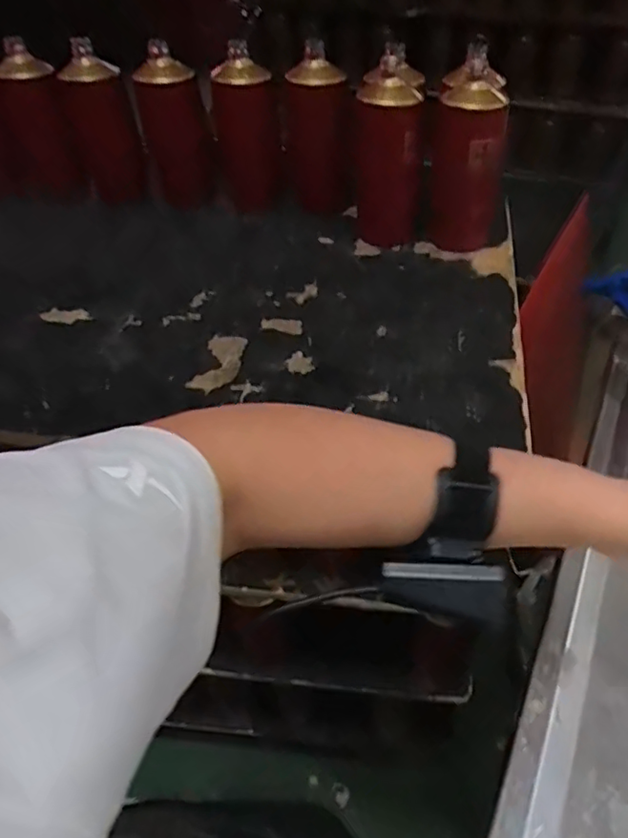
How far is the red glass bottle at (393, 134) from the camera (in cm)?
75.0
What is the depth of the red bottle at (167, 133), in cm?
82.6
